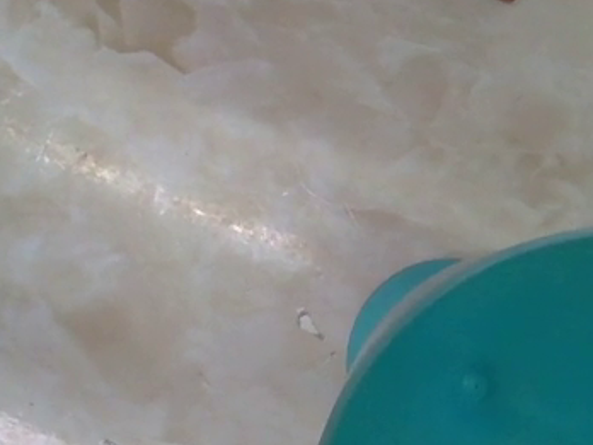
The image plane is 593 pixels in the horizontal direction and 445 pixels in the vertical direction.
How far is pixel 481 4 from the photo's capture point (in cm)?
24.9

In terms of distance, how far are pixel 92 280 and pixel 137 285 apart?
0.67 inches

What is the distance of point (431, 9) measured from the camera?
251mm

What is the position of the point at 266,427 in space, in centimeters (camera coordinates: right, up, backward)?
(-1.1, -7.6, -24.7)

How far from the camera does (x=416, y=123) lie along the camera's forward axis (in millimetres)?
249

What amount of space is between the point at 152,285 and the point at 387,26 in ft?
0.43

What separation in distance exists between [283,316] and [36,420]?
0.330 ft

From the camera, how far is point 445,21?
0.820ft

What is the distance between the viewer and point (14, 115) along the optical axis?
0.856ft

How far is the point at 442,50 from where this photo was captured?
249 millimetres

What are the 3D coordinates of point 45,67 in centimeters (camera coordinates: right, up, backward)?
(-9.5, 5.9, -26.1)

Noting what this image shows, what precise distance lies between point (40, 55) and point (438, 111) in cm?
15.3

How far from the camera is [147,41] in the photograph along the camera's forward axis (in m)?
0.26

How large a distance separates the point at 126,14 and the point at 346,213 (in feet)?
0.37

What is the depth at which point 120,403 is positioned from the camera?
251 millimetres

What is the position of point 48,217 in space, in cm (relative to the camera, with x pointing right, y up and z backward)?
(-9.3, 0.2, -25.8)

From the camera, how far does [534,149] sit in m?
0.24

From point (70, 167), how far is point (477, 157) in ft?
0.50
